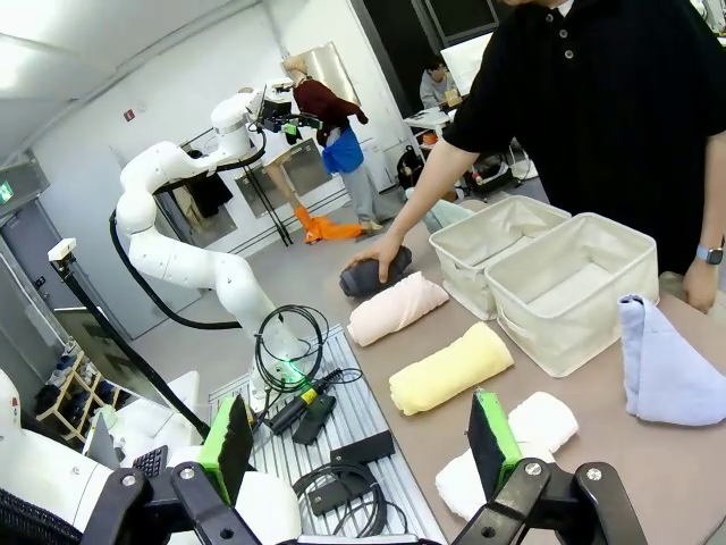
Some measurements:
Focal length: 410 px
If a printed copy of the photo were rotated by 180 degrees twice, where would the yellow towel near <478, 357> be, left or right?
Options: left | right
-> right
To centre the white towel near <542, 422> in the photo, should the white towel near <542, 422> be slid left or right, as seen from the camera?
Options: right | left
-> left
